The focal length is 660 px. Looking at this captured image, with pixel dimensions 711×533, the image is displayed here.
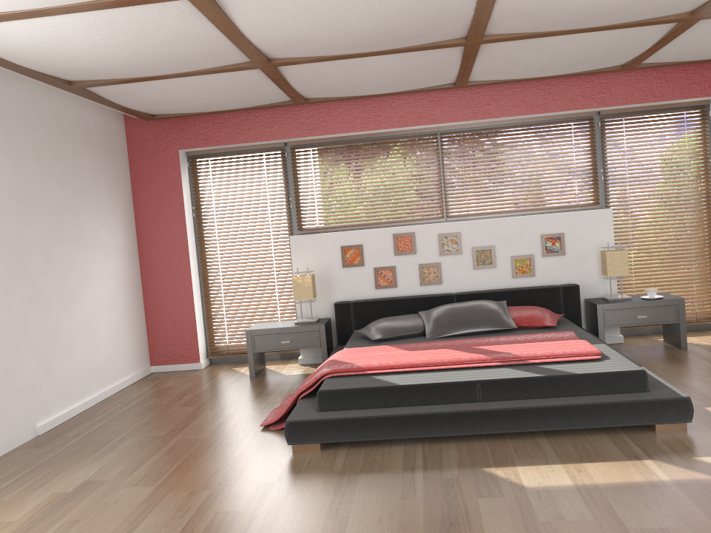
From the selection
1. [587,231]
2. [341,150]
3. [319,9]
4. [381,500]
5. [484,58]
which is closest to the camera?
[381,500]

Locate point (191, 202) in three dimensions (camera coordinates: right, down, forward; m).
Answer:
(-1.61, -0.63, 6.44)

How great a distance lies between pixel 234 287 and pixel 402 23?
353cm

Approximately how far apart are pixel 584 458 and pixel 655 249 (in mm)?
3498

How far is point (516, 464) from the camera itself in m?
3.21

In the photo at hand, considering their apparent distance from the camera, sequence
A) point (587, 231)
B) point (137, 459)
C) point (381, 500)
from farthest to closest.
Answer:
point (587, 231), point (137, 459), point (381, 500)

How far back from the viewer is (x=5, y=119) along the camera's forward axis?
174 inches

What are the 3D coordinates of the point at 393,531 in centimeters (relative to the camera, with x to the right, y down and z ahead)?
(15, 106, 263)

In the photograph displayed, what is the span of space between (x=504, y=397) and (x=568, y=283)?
8.17 ft

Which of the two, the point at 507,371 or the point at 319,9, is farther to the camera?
the point at 507,371

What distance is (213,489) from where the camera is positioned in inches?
127

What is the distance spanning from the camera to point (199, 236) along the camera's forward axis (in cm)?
646

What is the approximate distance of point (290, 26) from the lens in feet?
11.7

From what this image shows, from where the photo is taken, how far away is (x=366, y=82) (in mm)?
4986

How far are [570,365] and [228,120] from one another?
3.88 meters

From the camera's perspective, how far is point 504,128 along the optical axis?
6.08 metres

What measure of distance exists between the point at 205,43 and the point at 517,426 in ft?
9.08

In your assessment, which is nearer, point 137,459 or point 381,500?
point 381,500

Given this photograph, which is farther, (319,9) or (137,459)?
(137,459)

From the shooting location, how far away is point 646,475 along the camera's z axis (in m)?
2.94

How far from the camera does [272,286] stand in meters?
6.38

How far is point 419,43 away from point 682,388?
2.82 metres

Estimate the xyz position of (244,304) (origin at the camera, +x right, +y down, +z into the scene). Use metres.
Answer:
(-1.09, 0.37, 6.45)
